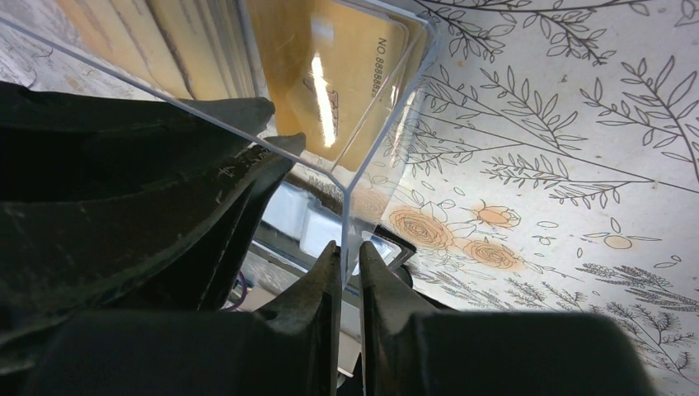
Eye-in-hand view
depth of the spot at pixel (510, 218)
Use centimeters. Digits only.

16.2

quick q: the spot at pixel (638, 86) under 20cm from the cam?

yep

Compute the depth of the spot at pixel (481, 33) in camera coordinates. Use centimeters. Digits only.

10.1

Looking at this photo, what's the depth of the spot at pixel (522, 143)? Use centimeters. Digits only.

12.5

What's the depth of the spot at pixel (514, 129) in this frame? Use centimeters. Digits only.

12.2

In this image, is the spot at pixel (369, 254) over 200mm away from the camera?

nope

